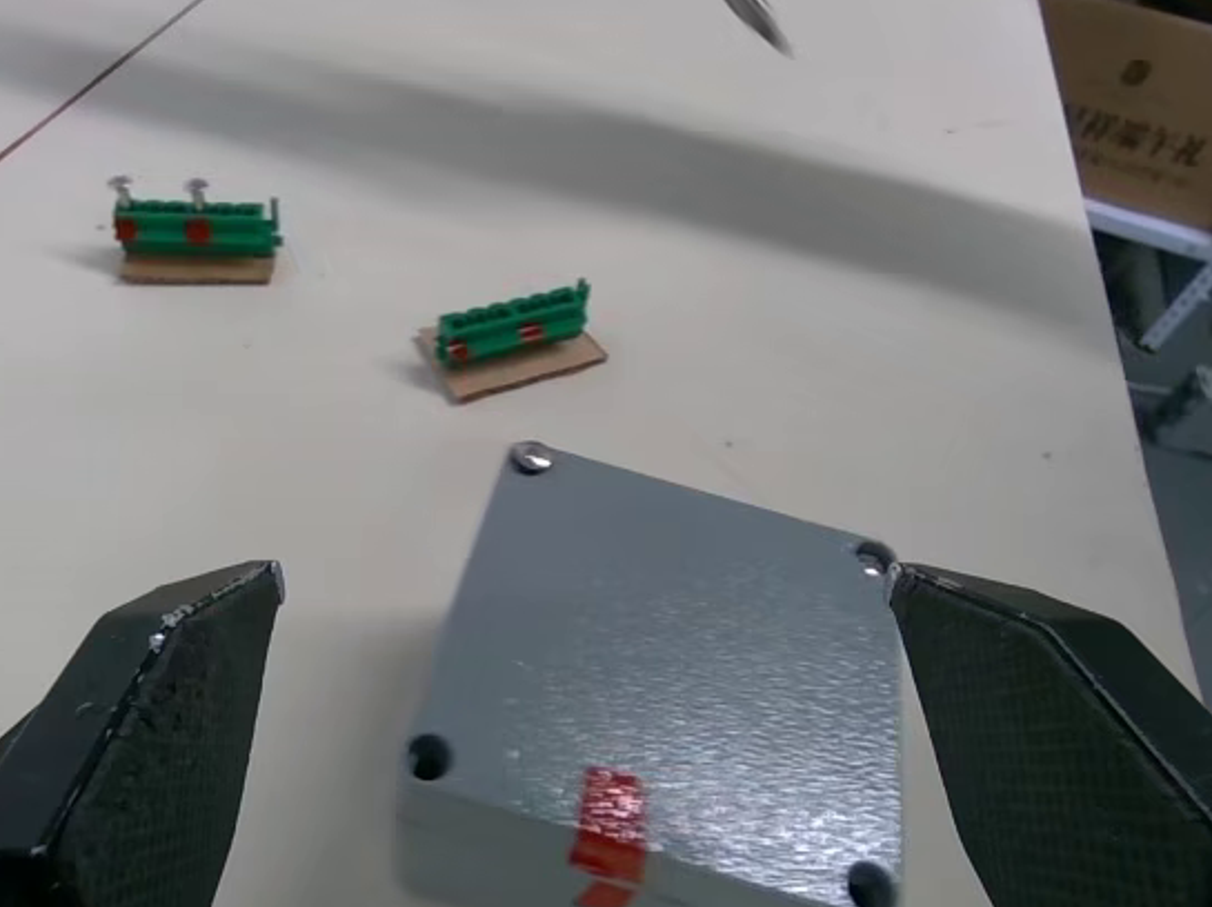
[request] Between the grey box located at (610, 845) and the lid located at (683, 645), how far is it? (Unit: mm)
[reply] 35mm
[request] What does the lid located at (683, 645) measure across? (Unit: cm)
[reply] 7cm
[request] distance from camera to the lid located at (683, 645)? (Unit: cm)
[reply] 14cm
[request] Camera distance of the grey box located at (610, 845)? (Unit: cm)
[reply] 12cm
